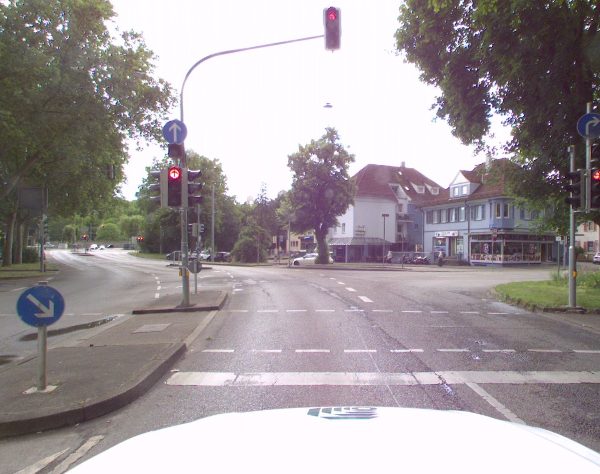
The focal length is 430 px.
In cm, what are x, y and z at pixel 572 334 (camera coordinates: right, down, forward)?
(493, 174, 724)

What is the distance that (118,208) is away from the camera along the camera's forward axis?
56008mm

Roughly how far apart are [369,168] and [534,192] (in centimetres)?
4958

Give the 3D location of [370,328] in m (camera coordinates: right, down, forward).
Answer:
(1.36, 1.69, 7.85)

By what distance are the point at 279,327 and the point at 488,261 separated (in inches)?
1587

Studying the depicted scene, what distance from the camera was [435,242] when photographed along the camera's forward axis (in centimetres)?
5195

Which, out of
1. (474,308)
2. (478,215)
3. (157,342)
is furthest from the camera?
(478,215)

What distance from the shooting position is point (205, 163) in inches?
2869

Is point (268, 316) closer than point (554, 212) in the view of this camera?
Yes

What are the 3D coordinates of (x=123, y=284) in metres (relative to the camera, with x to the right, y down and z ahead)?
(-7.86, 2.11, 20.03)

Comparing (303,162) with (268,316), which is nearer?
(268,316)

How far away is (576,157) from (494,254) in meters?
32.4

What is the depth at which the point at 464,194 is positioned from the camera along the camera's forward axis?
47.2 m

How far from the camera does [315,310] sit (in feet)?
33.6

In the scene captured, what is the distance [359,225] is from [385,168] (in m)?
12.2

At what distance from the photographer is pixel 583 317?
29.6 ft

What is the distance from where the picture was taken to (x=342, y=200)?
112ft

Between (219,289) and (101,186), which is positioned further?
(101,186)

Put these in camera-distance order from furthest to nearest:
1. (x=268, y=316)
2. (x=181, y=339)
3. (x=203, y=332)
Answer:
1. (x=268, y=316)
2. (x=203, y=332)
3. (x=181, y=339)

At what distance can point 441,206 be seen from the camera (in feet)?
165

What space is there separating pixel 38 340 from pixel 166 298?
201 inches

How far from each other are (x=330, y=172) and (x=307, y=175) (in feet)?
12.5

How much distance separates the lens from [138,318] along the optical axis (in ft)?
32.5
